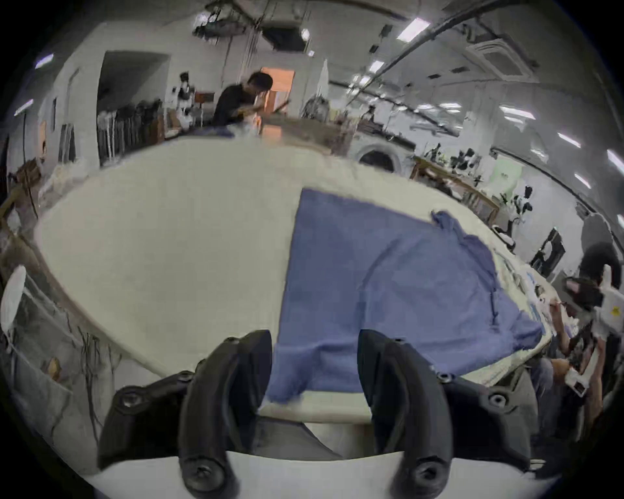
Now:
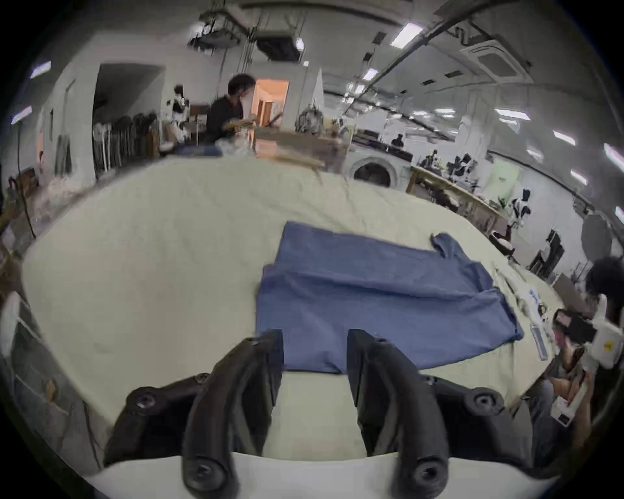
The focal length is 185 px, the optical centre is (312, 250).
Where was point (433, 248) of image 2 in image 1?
[433, 221]
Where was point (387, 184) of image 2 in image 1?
[391, 171]
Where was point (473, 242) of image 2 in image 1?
[473, 224]
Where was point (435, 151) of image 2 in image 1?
[439, 145]
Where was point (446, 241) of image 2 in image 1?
[446, 217]
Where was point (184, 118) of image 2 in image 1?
[189, 105]
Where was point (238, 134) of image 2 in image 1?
[246, 120]
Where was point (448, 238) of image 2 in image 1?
[448, 215]
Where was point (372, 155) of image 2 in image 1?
[376, 143]
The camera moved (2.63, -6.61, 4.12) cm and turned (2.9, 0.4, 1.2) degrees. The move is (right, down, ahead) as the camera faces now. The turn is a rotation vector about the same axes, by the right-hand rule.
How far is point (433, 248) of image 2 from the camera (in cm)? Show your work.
In image 1: (433, 221)
Lens distortion: too large to triangulate
Estimated depth ≈ 51.4 cm
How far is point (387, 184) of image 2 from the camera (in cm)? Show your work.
In image 1: (391, 171)
Lens distortion: too large to triangulate
Estimated depth ≈ 156.7 cm
